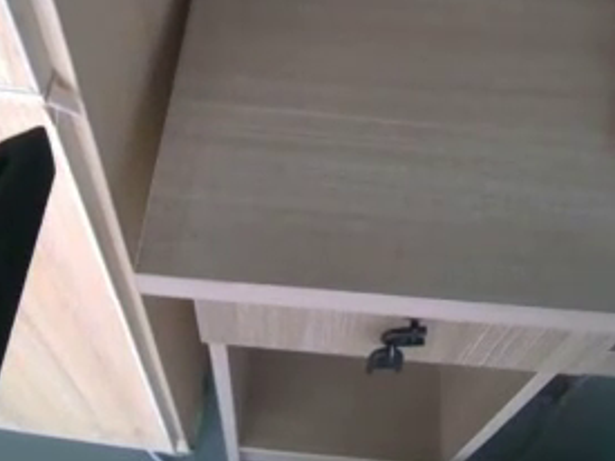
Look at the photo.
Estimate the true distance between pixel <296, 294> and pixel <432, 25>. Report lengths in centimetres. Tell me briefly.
roughly 23.1 cm

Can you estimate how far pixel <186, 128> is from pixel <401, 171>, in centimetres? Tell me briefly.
I'd say 13.9 cm.

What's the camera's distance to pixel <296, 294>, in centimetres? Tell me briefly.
Depth: 42.2 cm.

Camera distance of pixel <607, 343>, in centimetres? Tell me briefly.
Roughly 50.0 cm from the viewpoint.

